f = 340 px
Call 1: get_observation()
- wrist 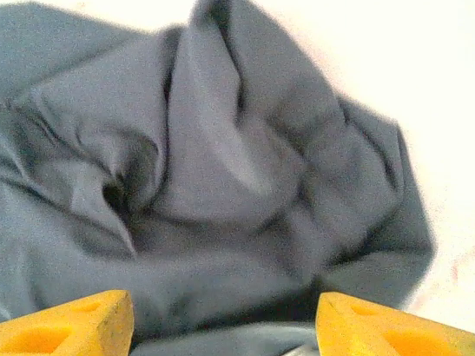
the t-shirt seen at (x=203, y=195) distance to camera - 18.2 centimeters.
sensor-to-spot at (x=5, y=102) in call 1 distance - 21.7 centimeters.
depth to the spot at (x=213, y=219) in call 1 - 18.3 centimeters.
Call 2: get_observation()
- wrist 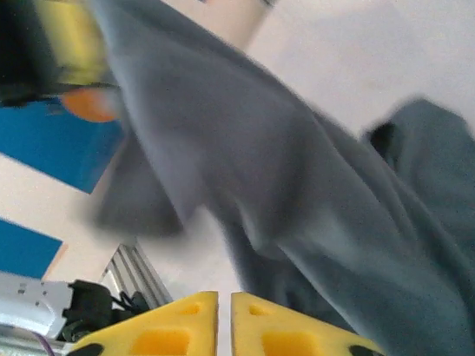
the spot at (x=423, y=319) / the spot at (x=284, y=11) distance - 67.7 centimeters.
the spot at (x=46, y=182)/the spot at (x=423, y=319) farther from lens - The spot at (x=46, y=182).
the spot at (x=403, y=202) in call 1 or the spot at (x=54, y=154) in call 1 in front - The spot at (x=403, y=202) in call 1.
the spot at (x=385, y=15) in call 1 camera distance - 16.7 centimeters.
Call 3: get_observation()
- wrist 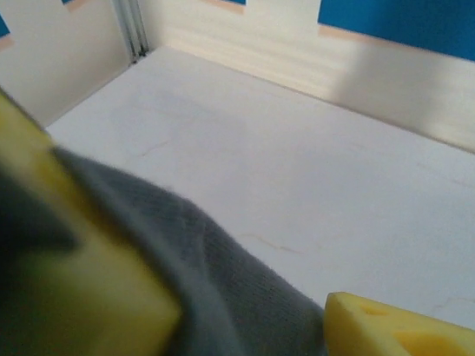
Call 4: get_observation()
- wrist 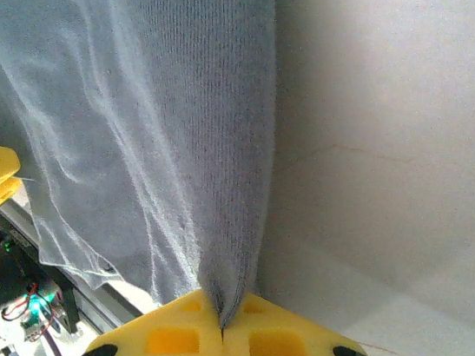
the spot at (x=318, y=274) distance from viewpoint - 11.0 centimeters.
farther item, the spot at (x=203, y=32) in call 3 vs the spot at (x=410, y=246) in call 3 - The spot at (x=203, y=32) in call 3.
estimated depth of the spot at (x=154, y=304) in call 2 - 58.5 centimeters.
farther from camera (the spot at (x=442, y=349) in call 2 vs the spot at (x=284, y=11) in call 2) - The spot at (x=284, y=11) in call 2.
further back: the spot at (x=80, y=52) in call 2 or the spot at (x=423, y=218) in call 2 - The spot at (x=423, y=218) in call 2.
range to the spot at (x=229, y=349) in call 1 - 18.0 centimeters.
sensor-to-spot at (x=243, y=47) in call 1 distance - 16.6 centimeters.
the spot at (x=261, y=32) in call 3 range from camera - 57.2 centimeters.
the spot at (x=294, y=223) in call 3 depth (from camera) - 44.0 centimeters.
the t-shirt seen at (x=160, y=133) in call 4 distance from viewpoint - 10.1 centimeters.
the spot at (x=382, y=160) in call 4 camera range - 8.6 centimeters.
